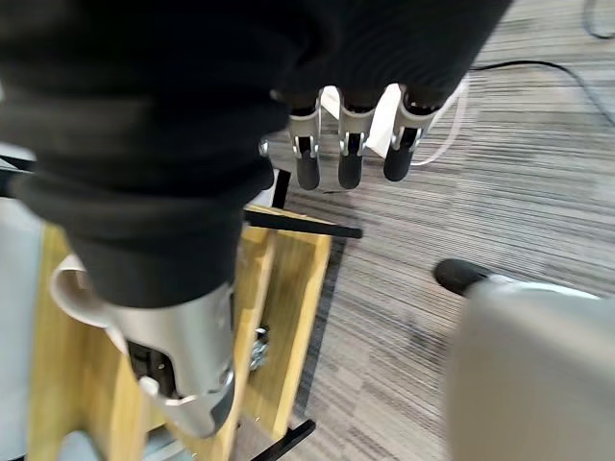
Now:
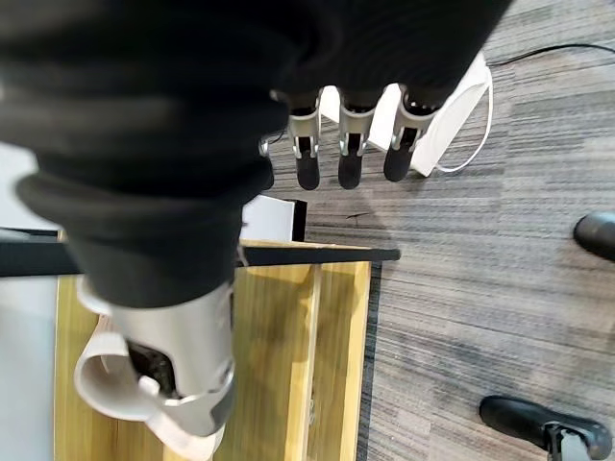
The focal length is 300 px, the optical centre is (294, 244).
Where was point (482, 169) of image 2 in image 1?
[443, 168]
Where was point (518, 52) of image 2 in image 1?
[494, 60]
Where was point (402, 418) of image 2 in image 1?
[341, 373]
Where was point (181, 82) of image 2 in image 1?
on the gripper
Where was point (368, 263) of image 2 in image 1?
[330, 237]
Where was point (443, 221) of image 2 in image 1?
[403, 210]
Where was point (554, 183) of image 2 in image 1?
[501, 191]
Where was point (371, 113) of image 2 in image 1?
on the gripper
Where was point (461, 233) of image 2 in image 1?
[415, 224]
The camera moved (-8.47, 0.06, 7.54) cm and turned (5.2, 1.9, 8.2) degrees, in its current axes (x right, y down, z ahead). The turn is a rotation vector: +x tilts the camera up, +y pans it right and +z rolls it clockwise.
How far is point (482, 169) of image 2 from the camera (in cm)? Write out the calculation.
Match in image 1: (443, 168)
Lens distortion: small
With the camera's turn undone = (443, 168) rotated by (-5.2, -1.9, -8.2) degrees = (418, 178)
Parallax in x = 418 - 482 = -64 px
Pixels from centre = 418 - 294 = 124 px
Depth = (focal length × move right - pixels from centre × move ahead) / parallax = (300 × (-8.47) - 124 × 7.54) / (-64) = (-2541 - 934.96) / (-64) = -3475.96 / (-64) = 54.3 cm
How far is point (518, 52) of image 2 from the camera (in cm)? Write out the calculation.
Match in image 1: (494, 60)
Lens distortion: small
With the camera's turn undone = (494, 60) rotated by (-5.2, -1.9, -8.2) degrees = (446, 75)
Parallax in x = 446 - 518 = -72 px
Pixels from centre = 446 - 294 = 152 px
Depth = (focal length × move right - pixels from centre × move ahead) / parallax = (300 × (-8.47) - 152 × 7.54) / (-72) = (-2541 - 1146.08) / (-72) = -3687.08 / (-72) = 51.2 cm
